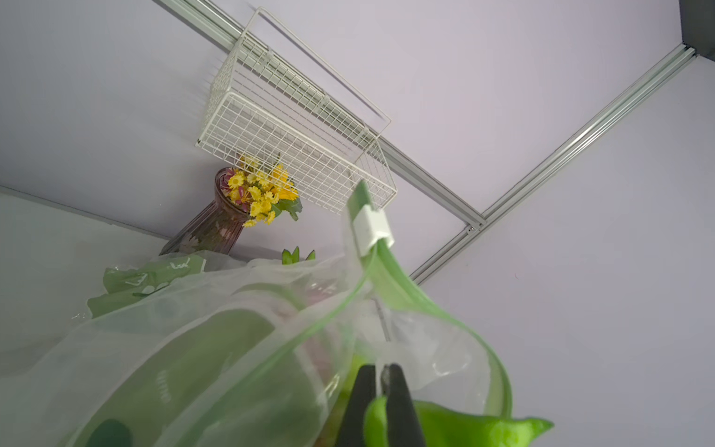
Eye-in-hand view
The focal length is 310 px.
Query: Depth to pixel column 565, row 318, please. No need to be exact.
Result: It's 64 centimetres away.
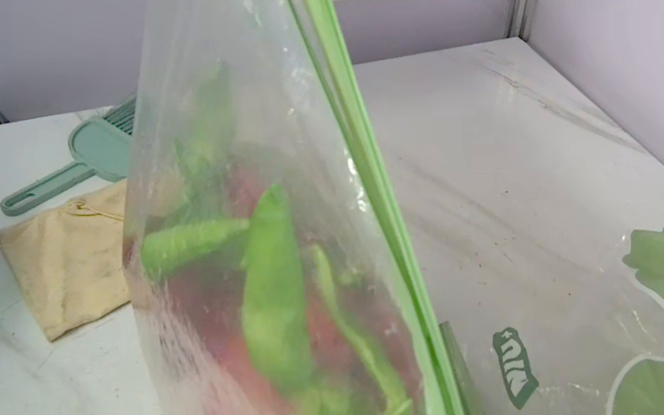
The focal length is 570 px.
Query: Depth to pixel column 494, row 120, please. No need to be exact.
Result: It's 71 centimetres away.
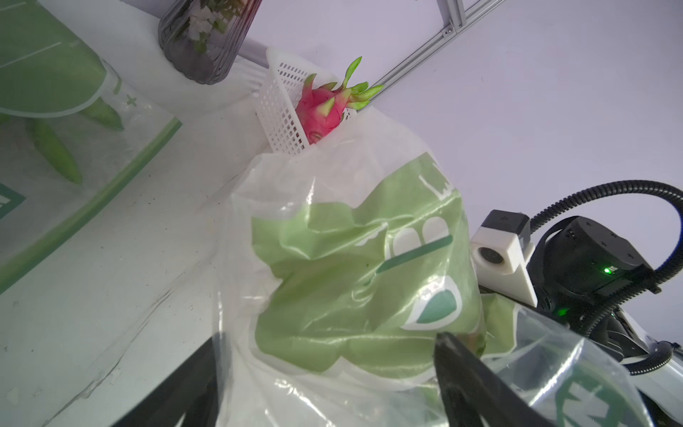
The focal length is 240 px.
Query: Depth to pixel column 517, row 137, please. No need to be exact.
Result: It's 65 centimetres away.
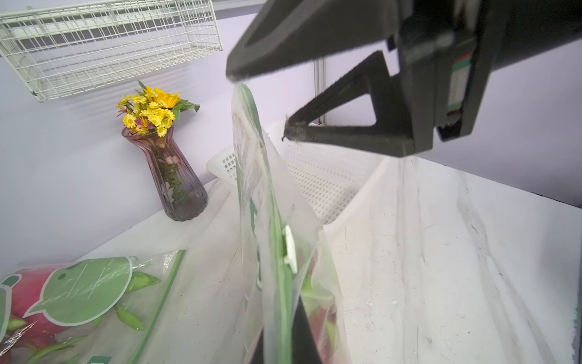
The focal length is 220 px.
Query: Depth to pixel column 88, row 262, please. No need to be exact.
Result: It's 35 centimetres away.
